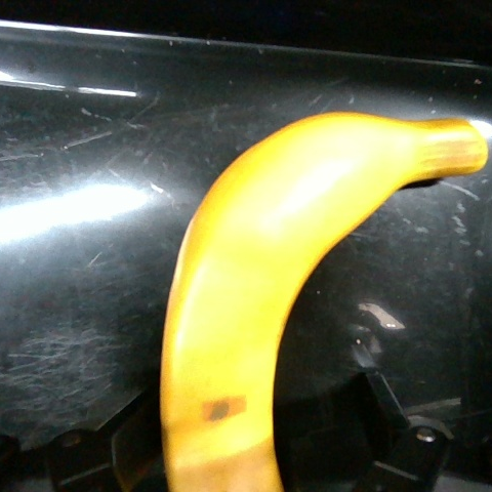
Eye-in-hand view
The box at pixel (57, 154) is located 122mm from the end effector's fingertips.
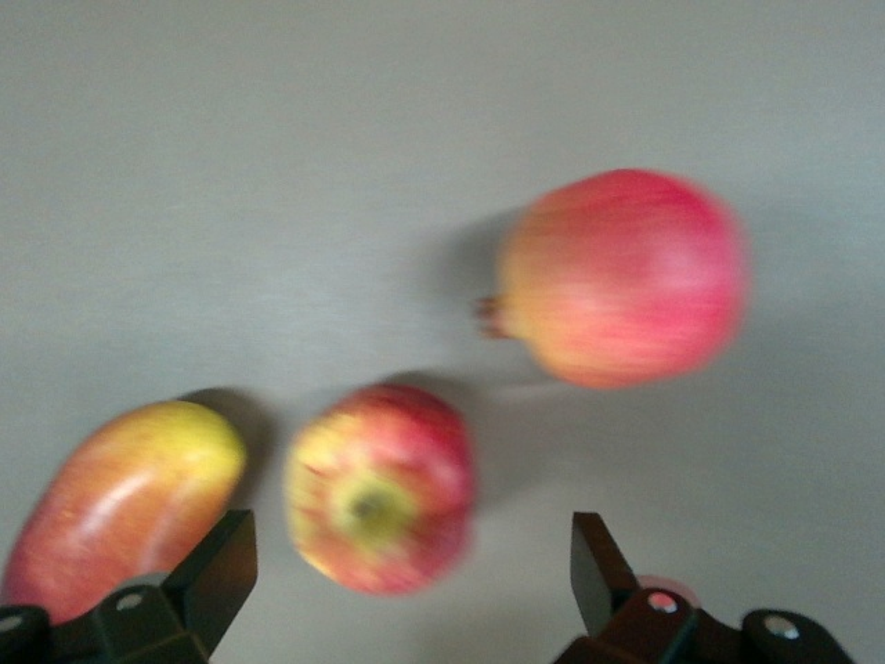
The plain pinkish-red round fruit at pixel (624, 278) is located 100mm from the end effector's fingertips.
